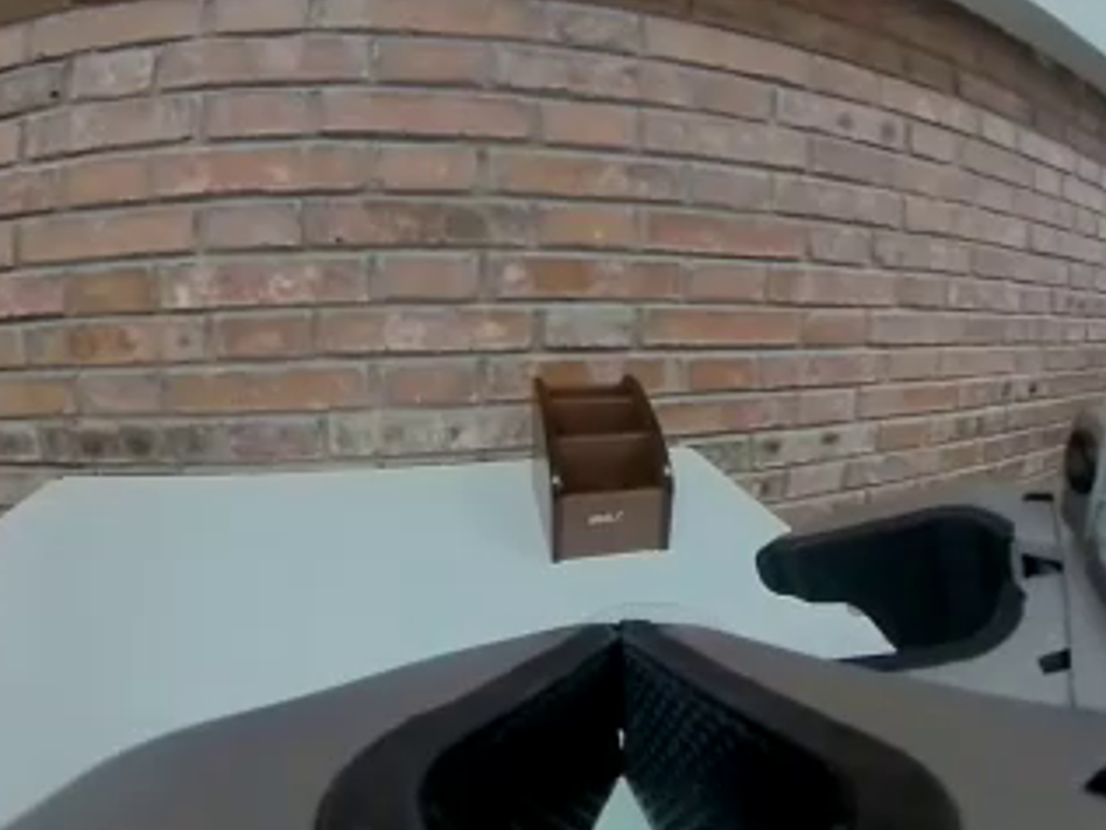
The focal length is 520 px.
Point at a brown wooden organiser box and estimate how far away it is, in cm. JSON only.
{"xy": [596, 439], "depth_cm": 44.8}
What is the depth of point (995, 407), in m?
0.88
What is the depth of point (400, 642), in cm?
31.1
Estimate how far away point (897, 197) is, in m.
0.71
